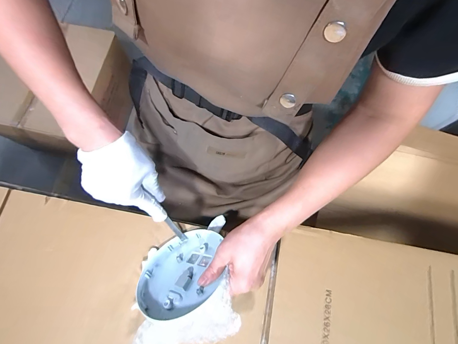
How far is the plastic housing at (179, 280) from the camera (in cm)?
34.8
